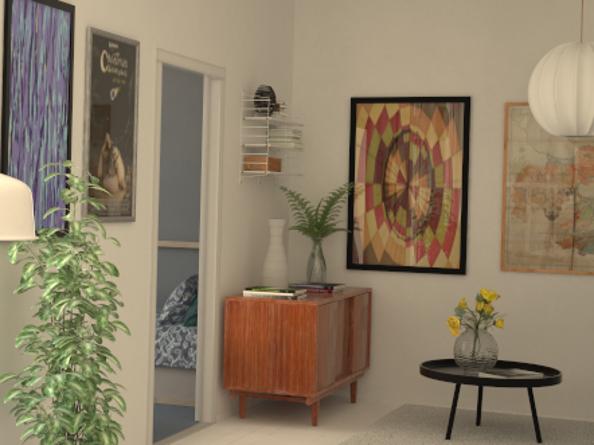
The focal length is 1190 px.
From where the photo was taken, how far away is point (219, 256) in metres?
6.81

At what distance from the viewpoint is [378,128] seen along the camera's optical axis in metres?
7.86

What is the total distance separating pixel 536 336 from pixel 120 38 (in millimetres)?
3505

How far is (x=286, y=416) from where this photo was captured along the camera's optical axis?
7161mm

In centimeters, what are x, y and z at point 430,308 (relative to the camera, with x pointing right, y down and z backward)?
(85, 55, -779)

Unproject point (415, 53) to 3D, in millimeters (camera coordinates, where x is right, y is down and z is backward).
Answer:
(763, -1096, -7792)

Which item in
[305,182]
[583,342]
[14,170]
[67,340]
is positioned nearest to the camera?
[67,340]

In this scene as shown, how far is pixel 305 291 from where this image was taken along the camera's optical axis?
693 cm

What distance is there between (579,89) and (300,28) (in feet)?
7.50

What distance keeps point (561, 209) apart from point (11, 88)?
4054 millimetres

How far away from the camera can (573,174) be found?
7503 millimetres

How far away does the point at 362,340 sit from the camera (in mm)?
7675

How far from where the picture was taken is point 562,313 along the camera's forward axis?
7.55 meters

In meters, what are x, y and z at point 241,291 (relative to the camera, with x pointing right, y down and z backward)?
(-0.34, 0.41, -7.20)

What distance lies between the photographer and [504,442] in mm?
6573

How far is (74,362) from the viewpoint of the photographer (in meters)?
4.38

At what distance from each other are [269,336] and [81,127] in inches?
81.4

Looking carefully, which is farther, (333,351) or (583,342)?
(583,342)

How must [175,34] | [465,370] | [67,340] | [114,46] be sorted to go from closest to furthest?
[67,340]
[114,46]
[175,34]
[465,370]

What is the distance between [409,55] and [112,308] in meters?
3.82

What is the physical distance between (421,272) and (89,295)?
3.84 meters

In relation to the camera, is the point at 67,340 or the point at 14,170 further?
the point at 14,170

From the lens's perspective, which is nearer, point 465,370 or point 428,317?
point 465,370
